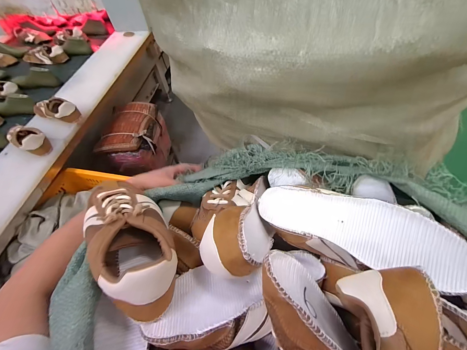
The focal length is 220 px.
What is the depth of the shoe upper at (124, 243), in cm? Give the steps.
Edges: (115, 181), (145, 322)
True size ≈ 18.1 cm
Size in pixels = √((145 - 115)² + (322 - 181)²) = 144 px
Distance from the camera = focal length · true size / size in pixels = 220 · 18.1 / 144 = 27.7 cm
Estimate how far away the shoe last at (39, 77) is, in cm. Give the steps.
Edges: (10, 80), (58, 78)
True size ≈ 25.0 cm
Size in pixels = √((58 - 10)² + (80 - 78)²) = 48 px
Distance from the camera = focal length · true size / size in pixels = 220 · 25.0 / 48 = 114.6 cm
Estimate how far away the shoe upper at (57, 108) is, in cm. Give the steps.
Edges: (34, 105), (81, 115)
True size ≈ 20.0 cm
Size in pixels = √((81 - 34)² + (115 - 105)²) = 48 px
Distance from the camera = focal length · true size / size in pixels = 220 · 20.0 / 48 = 91.7 cm
